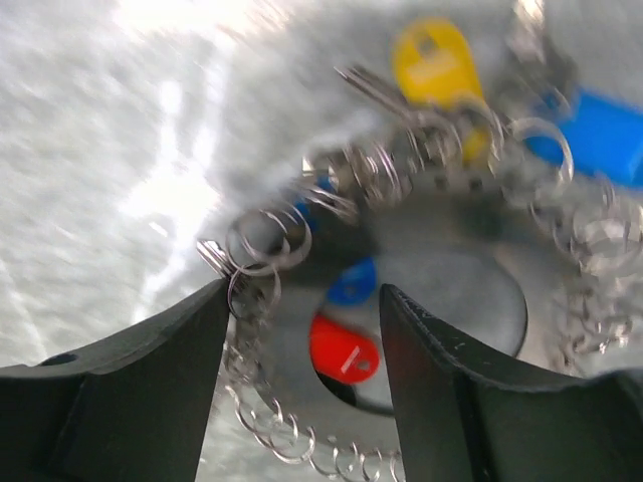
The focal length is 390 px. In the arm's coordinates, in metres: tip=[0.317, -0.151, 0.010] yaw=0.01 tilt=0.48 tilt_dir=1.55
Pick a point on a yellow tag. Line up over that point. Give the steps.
Yellow tag: pixel (434, 67)
Spot straight below the gripper: (304, 290)
Offset right in the picture ≈ 0.039 m
Offset up in the picture ≈ 0.078 m
Picture right, in the arm's axes = (cos(yaw), sin(yaw)) = (cos(0.01), sin(0.01)) = (1.000, 0.010)
Picture up, in the arm's axes = (-sin(yaw), cos(yaw)) = (-0.010, 1.000)
Move = offset right * picture right + offset up * picture up = 0.039 * (1.000, 0.010) + 0.078 * (-0.010, 1.000) = (0.038, 0.078) m
Goal = tip + move = (0.317, -0.151) + (0.038, 0.078) = (0.355, -0.073) m
Distance to move = sqrt(0.038^2 + 0.078^2) = 0.087 m
Lined up before moving (within 0.02 m)? 0.087 >= 0.02, so no
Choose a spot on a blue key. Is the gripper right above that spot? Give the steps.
Blue key: pixel (356, 285)
Spot straight below the gripper: (304, 290)
Offset right in the picture ≈ 0.019 m
Offset up in the picture ≈ 0.003 m
Picture right, in the arm's axes = (cos(yaw), sin(yaw)) = (cos(0.01), sin(0.01)) = (1.000, 0.010)
Picture up, in the arm's axes = (-sin(yaw), cos(yaw)) = (-0.010, 1.000)
Move = offset right * picture right + offset up * picture up = 0.019 * (1.000, 0.010) + 0.003 * (-0.010, 1.000) = (0.019, 0.003) m
Goal = tip + move = (0.317, -0.151) + (0.019, 0.003) = (0.336, -0.148) m
Distance to move = sqrt(0.019^2 + 0.003^2) = 0.019 m
Lined up (within 0.02 m)? 0.019 < 0.02, so yes
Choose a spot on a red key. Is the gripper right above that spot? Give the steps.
Red key: pixel (345, 355)
Spot straight below the gripper: (304, 290)
Offset right in the picture ≈ 0.016 m
Offset up in the picture ≈ -0.029 m
Picture right, in the arm's axes = (cos(yaw), sin(yaw)) = (cos(0.01), sin(0.01)) = (1.000, 0.010)
Picture up, in the arm's axes = (-sin(yaw), cos(yaw)) = (-0.010, 1.000)
Move = offset right * picture right + offset up * picture up = 0.016 * (1.000, 0.010) + (-0.029) * (-0.010, 1.000) = (0.016, -0.029) m
Goal = tip + move = (0.317, -0.151) + (0.016, -0.029) = (0.333, -0.180) m
Distance to move = sqrt(0.016^2 + (-0.029)^2) = 0.033 m
Lined up (within 0.02 m)? 0.033 >= 0.02, so no
